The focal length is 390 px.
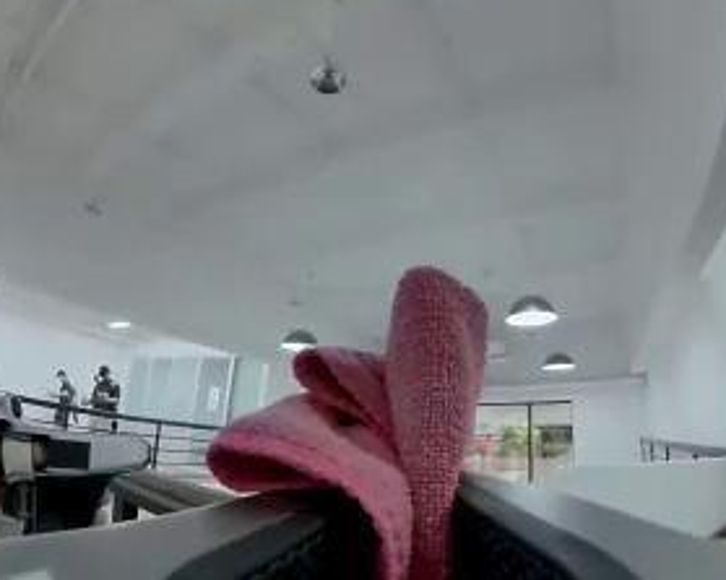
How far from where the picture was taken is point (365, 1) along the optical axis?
2086mm

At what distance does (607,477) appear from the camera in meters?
1.281

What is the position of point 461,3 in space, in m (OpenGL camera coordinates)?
(0.542, 1.724, -1.971)

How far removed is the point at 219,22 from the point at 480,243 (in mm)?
3166

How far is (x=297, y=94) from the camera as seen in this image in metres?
2.829

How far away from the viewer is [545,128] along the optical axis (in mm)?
2653

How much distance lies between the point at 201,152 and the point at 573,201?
3.526 metres

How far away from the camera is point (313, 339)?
4798 millimetres

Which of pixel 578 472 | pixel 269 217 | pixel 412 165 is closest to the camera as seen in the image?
pixel 578 472

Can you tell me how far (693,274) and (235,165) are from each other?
12.620 ft

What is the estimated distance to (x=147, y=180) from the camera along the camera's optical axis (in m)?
3.978

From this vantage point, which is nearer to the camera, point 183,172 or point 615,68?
point 615,68

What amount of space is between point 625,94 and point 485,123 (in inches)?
41.89

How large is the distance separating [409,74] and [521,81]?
787 millimetres

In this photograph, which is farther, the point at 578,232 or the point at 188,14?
the point at 578,232

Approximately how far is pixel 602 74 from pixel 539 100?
1.571ft

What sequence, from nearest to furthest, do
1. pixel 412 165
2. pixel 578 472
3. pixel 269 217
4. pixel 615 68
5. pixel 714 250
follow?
pixel 578 472 < pixel 714 250 < pixel 615 68 < pixel 412 165 < pixel 269 217

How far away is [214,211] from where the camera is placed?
4.350 metres

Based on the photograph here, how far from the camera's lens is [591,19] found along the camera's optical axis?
71.69 inches

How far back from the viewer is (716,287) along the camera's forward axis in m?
1.907

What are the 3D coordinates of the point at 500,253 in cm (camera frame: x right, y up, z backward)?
(153.8, 41.3, -417.1)

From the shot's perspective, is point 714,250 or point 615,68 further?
point 615,68

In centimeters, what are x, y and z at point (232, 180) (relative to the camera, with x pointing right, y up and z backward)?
(-132.9, 109.2, -384.8)
